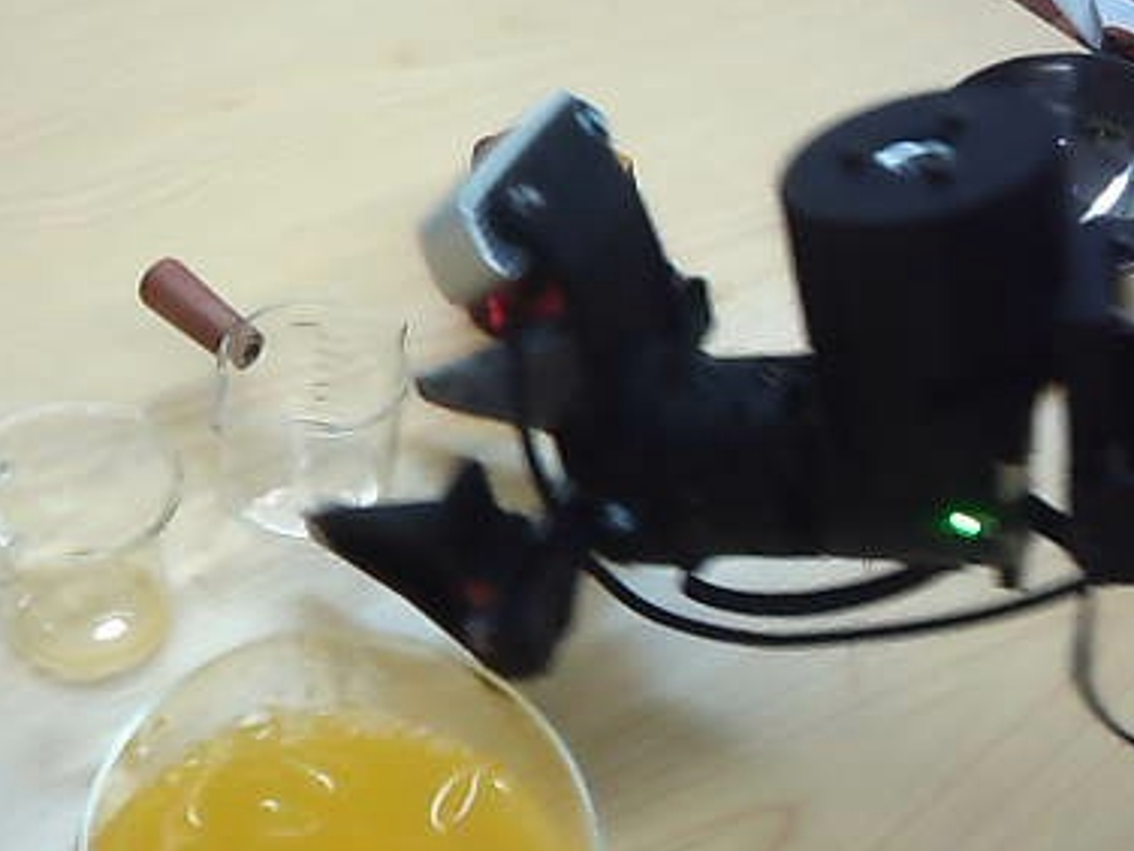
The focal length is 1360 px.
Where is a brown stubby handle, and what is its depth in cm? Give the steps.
Location: (173, 291)
Edges: (149, 273), (257, 354)
Apparent size = sqrt((257 - 149)**2 + (354 - 273)**2) = 135 px
True size ~ 4.6 cm
Distance = focal length * true size / apparent size = 1360 * 4.6 / 135 = 46.3 cm
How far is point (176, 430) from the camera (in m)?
0.478
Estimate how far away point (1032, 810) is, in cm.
42.6
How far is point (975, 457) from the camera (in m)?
0.320
